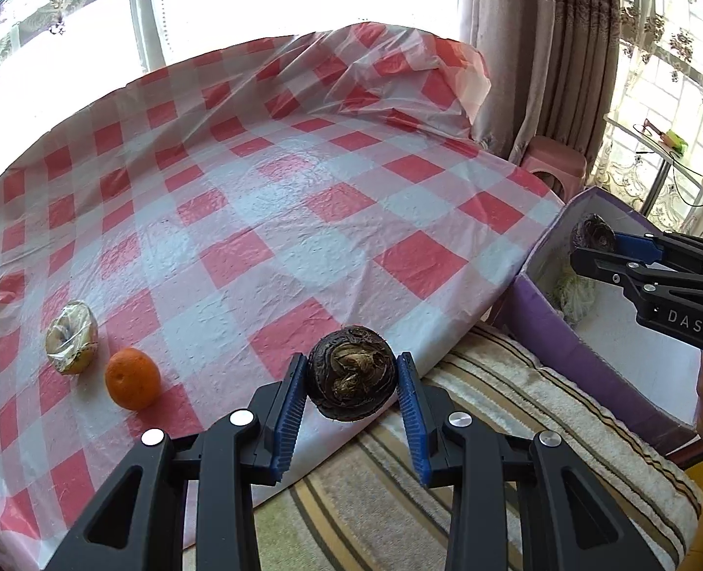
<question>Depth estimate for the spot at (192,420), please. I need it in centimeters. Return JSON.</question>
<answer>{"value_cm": 15.9}</answer>
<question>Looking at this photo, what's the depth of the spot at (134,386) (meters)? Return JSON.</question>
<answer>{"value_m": 0.146}</answer>
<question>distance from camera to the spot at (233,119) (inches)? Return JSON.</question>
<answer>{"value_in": 18.6}</answer>
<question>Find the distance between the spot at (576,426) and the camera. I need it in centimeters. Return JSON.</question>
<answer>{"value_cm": 13.2}</answer>
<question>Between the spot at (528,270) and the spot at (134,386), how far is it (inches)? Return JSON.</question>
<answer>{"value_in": 12.1}</answer>
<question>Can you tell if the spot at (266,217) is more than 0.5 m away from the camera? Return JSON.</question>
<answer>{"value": false}</answer>
